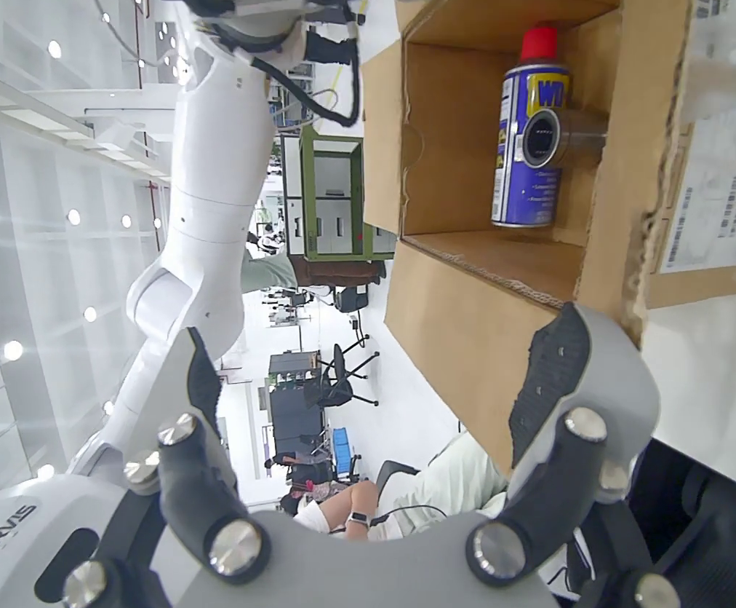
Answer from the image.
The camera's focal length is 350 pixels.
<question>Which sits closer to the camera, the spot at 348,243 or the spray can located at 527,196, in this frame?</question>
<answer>the spray can located at 527,196</answer>
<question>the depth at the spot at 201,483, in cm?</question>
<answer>6.9 cm</answer>
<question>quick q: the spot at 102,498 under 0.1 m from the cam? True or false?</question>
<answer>false</answer>
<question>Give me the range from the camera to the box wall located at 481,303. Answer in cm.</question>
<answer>27.3 cm</answer>
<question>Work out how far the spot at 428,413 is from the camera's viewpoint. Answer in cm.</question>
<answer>234.2 cm</answer>
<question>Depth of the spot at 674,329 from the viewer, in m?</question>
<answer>0.279 m</answer>
